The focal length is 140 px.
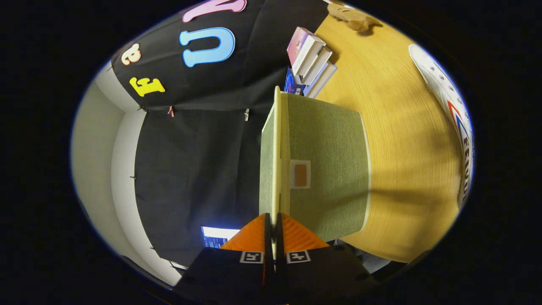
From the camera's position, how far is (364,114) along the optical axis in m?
0.237

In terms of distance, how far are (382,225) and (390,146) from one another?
0.543ft

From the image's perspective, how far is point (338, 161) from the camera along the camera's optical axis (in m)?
0.199

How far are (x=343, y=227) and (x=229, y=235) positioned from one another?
32.77 inches

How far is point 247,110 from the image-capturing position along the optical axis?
3.400 ft

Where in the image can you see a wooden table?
(402,139)

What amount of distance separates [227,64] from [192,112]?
61.0 cm

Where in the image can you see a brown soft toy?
[353, 17]

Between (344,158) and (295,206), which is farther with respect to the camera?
(344,158)

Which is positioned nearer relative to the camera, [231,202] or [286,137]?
[286,137]

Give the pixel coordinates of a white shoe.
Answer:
[453, 110]

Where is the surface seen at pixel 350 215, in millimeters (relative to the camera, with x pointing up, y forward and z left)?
(-115, 196, -131)

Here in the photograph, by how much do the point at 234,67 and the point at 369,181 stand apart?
0.881 meters

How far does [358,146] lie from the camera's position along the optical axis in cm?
21.6

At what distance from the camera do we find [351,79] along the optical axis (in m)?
0.251

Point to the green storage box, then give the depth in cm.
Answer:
(326, 169), 19.1 cm

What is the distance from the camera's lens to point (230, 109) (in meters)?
1.020

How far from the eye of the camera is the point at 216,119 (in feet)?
3.300

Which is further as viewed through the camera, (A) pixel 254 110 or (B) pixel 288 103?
(A) pixel 254 110

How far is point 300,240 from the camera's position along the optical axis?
85 mm

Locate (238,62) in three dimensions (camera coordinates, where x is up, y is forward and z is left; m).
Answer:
(0.617, 0.589, 0.206)
